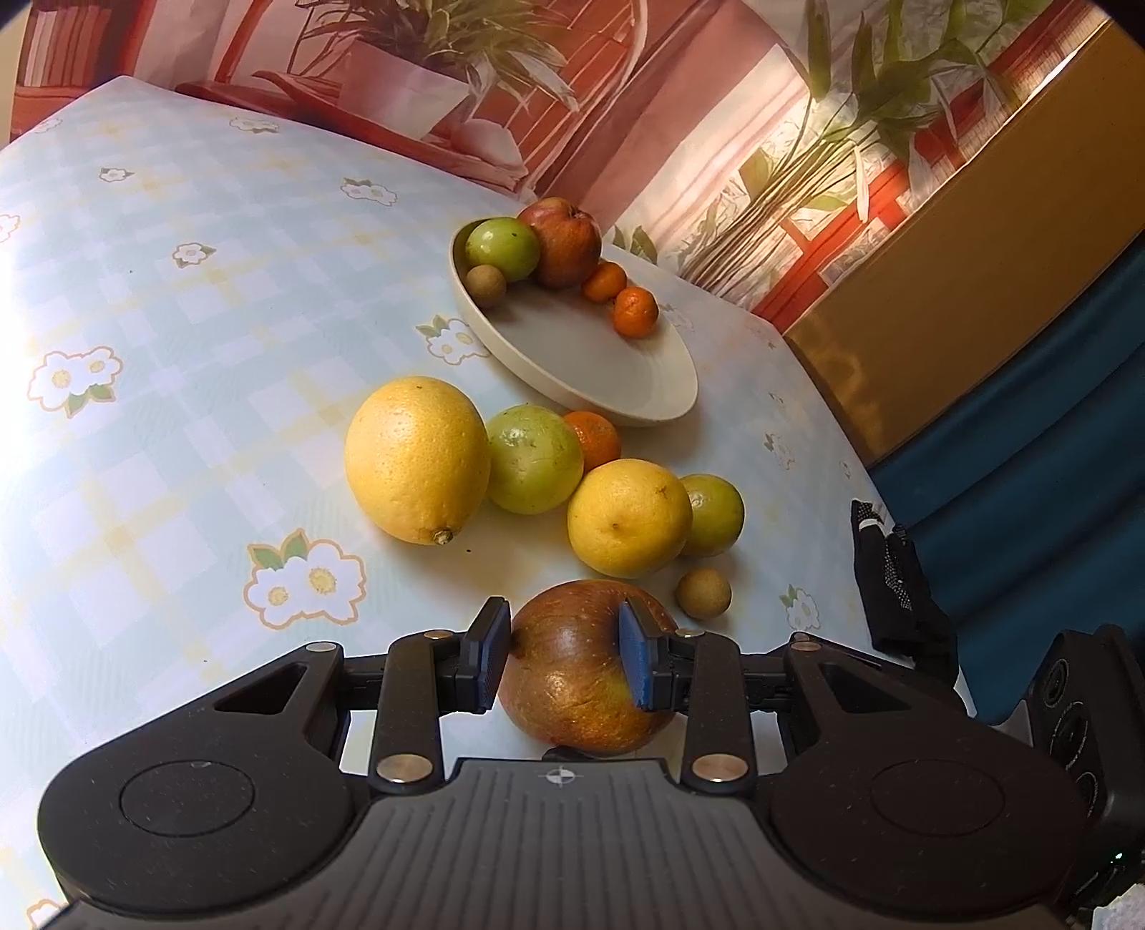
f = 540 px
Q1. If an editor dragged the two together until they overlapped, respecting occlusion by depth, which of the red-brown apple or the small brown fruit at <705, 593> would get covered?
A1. the small brown fruit

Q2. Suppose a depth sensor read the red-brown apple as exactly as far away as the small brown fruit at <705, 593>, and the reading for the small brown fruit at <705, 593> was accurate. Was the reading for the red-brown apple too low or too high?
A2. too high

